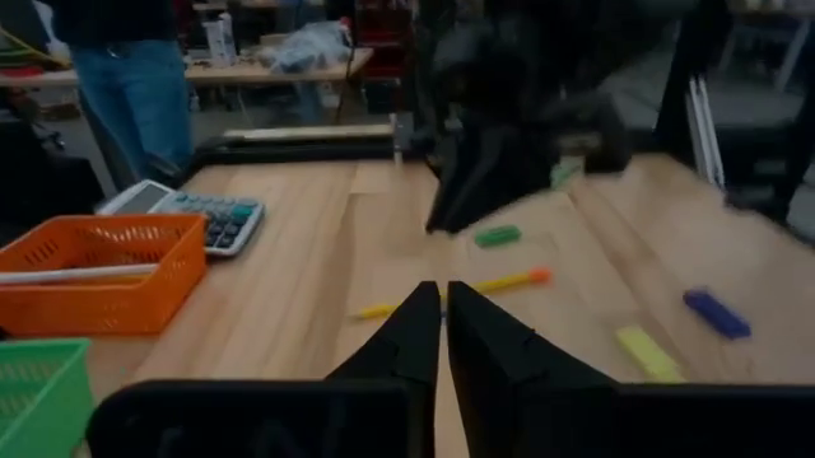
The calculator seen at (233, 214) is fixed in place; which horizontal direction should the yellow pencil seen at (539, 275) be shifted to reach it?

left

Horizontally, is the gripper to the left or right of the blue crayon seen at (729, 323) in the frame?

left

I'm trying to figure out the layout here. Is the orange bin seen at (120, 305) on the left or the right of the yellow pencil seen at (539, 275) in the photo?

left

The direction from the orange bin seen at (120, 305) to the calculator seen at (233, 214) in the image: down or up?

up

